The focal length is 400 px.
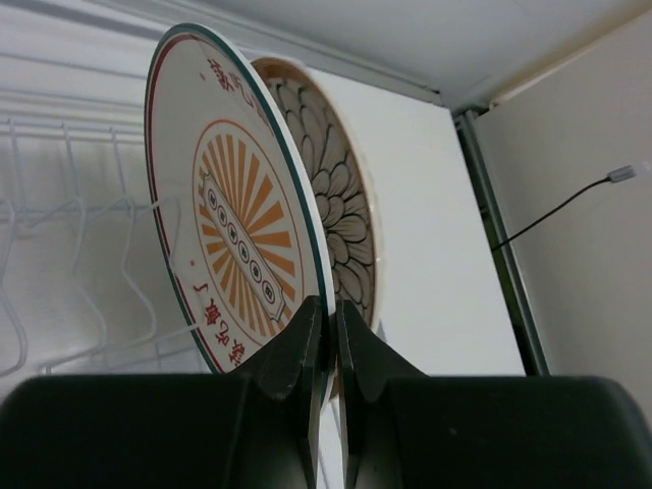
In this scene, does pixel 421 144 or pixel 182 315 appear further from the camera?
pixel 421 144

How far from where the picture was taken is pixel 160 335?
300mm

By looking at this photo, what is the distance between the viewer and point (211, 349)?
0.870 ft

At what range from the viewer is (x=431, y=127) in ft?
2.082

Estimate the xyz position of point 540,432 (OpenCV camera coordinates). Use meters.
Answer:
(0.016, 0.014, 0.031)

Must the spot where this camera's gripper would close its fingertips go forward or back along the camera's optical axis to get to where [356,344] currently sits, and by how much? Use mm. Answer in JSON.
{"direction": "back", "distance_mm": 52}

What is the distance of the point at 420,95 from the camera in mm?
666

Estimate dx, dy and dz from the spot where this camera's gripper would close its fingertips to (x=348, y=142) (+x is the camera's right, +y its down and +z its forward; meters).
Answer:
(0.009, -0.068, 0.024)

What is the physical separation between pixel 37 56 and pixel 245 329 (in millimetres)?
268

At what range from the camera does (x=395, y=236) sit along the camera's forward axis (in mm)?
504

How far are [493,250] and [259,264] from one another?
0.733 metres

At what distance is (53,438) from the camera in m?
0.031

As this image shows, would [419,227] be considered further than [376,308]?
Yes

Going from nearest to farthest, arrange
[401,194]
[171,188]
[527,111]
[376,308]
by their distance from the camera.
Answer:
1. [376,308]
2. [171,188]
3. [401,194]
4. [527,111]

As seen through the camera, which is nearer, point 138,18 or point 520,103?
point 138,18

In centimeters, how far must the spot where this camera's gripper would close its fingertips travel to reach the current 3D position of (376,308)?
3.2

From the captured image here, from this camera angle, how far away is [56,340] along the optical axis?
0.260m

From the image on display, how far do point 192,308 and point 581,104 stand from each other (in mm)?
759

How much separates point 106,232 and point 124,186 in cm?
4.1

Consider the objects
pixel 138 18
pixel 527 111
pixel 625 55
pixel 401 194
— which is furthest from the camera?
pixel 527 111

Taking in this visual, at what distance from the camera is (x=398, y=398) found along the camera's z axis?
0.127ft

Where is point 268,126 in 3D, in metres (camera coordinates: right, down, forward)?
(-0.025, -0.046, 0.151)

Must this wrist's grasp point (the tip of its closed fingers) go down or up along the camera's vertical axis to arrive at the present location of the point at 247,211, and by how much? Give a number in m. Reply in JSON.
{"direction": "up", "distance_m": 0.040}

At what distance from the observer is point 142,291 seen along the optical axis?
0.301m

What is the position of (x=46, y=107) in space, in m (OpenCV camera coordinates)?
(-0.214, -0.106, 0.296)

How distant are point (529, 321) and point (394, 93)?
1.698 ft

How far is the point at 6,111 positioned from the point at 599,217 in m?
0.823
